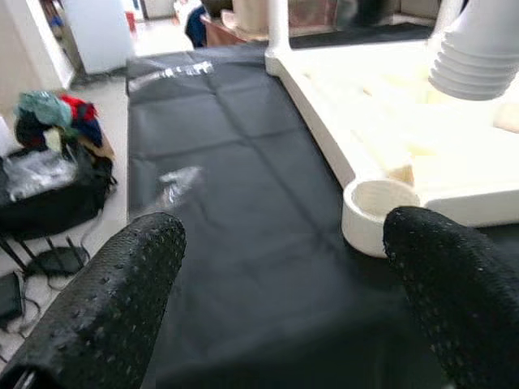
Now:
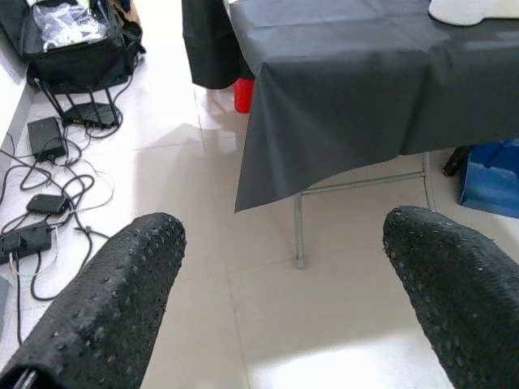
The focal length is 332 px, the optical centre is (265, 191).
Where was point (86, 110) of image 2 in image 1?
[48, 260]
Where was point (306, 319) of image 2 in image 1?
out of view
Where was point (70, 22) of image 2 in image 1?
[39, 168]
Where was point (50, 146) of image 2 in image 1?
[4, 309]
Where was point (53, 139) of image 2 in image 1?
[7, 300]
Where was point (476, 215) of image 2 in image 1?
hidden
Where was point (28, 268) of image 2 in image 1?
out of view
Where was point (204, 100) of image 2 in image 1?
hidden
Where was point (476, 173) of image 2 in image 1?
hidden
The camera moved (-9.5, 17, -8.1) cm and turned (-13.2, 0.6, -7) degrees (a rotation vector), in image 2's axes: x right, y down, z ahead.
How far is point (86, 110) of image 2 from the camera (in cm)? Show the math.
Match in image 1: (48, 260)
Lens distortion: small
Without the rotation = (48, 260) rotated by (13.2, -0.6, 7) degrees = (43, 156)
Parallax in y = 156 - 110 = 46 px
Pixels from centre = 156 - 191 = -35 px
Depth = (focal length × move down - pixels from centre × move ahead) / parallax = (332 × 17 - (-35) × (-8.1)) / 46 = (5644 - 283.5) / 46 = 5360.5 / 46 = 116.5 cm
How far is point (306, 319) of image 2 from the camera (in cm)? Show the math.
Match in image 1: out of view, so can't triangulate
Depth by eye ≈ 80.8 cm
